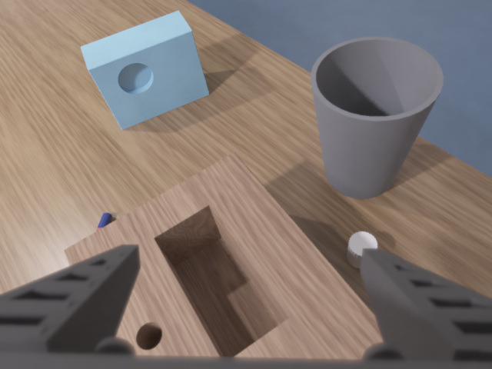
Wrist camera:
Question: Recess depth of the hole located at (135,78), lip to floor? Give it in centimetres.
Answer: 0.6

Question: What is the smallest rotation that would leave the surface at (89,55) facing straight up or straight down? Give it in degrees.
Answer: 0

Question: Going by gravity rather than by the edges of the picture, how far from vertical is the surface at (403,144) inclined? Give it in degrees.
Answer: 7

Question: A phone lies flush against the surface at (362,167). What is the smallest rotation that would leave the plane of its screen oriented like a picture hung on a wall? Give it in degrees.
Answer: 7

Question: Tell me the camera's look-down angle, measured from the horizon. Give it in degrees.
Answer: 54

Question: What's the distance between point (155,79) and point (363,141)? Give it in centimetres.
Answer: 18.7

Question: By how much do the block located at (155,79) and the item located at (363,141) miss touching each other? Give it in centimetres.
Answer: 12.1

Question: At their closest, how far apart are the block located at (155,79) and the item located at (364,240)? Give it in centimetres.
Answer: 19.0

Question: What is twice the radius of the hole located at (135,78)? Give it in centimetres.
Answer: 2.8

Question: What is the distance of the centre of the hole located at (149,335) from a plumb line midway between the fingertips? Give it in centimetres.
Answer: 5.7

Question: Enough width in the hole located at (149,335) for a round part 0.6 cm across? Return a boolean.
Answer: True

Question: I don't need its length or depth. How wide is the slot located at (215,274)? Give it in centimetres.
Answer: 3.4

